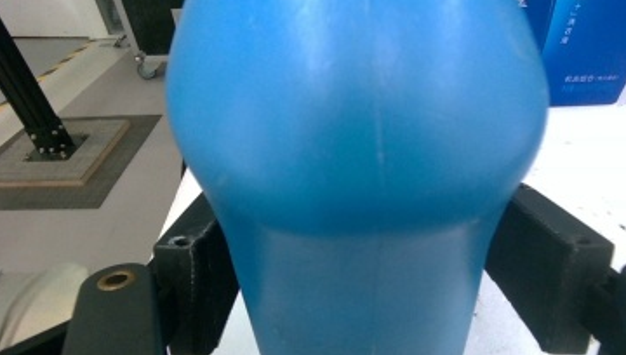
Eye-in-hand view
Q1. Estimate the camera's range to pixel (53,26). No need to be exact.
A1. about 2.66 m

Q2. Which is further into the scene, pixel (47,58) or pixel (242,312)?
A2. pixel (47,58)

Q3. If I'm looking through this camera, how far away is pixel (244,324)? No need to be exact.
A3. about 0.19 m

Q4. Tell which is farther away: pixel (395,352) or pixel (0,6).
A4. pixel (0,6)

Q5. Distance, pixel (47,58) to pixel (395,352)? No need to be exact.
A5. about 2.99 m

Q6. Along the viewing direction, how far away is pixel (545,258)? No need to be exact.
A6. about 0.07 m

